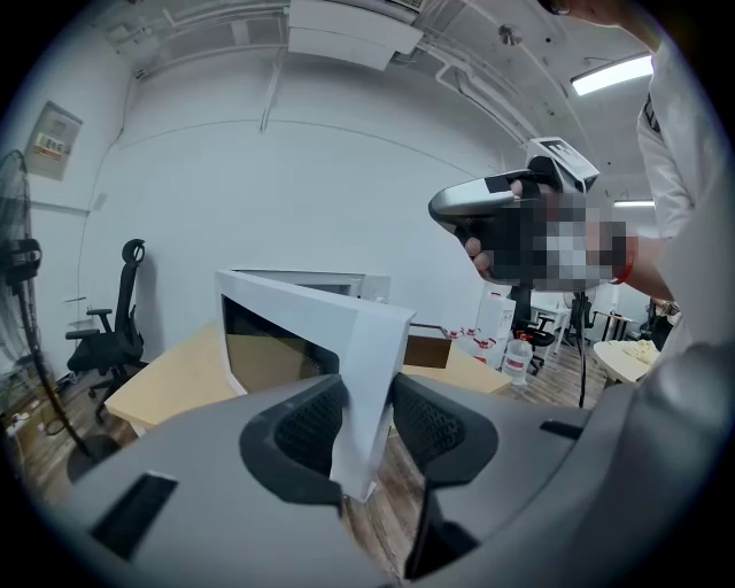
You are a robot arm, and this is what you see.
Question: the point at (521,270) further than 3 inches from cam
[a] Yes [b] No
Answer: a

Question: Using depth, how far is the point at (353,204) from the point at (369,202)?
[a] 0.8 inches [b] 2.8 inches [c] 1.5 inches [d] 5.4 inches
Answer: d

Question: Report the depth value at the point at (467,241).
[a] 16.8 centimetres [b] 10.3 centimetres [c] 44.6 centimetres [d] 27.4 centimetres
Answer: a

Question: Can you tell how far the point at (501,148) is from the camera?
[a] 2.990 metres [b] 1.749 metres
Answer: b

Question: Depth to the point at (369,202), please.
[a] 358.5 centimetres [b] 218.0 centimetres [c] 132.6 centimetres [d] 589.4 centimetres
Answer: c

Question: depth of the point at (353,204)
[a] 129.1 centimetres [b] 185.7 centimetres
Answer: a

